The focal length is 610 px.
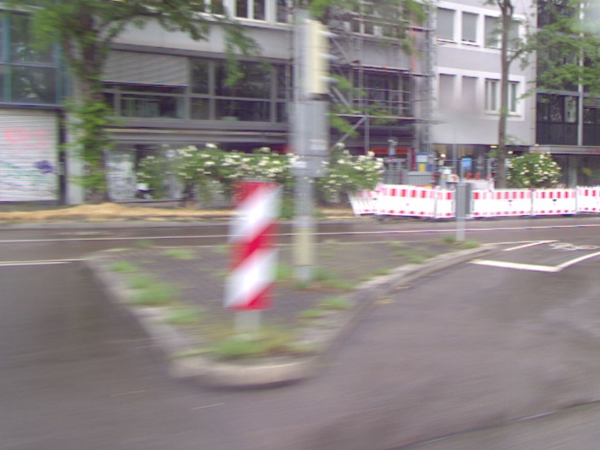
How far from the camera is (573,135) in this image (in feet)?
111

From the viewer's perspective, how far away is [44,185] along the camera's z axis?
21.8 meters

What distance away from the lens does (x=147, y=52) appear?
888 inches

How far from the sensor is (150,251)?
991 centimetres

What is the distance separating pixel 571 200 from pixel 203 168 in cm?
1464

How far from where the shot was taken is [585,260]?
422 inches

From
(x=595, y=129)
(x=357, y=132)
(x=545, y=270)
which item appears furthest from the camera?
(x=595, y=129)

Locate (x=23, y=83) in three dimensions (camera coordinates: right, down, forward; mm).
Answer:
(-9155, -4571, 20854)

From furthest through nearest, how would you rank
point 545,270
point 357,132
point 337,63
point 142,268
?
point 357,132, point 337,63, point 545,270, point 142,268

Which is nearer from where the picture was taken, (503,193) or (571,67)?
(503,193)

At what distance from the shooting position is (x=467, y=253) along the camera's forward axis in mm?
10917

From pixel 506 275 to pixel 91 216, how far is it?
11.9m

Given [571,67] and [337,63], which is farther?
[571,67]

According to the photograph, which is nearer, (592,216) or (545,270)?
(545,270)

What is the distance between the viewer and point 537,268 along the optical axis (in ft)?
32.0

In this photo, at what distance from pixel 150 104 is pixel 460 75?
15419 millimetres

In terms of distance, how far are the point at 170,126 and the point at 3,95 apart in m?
5.62

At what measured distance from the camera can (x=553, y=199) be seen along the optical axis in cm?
2334

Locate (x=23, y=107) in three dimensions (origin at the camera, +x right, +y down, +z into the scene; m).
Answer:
(-9.33, -3.85, 21.24)

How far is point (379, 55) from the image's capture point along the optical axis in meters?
27.5

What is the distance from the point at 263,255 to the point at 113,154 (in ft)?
63.2

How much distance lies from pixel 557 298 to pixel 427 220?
13384 millimetres

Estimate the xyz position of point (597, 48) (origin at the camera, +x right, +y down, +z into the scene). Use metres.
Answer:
(12.29, -6.98, 23.86)
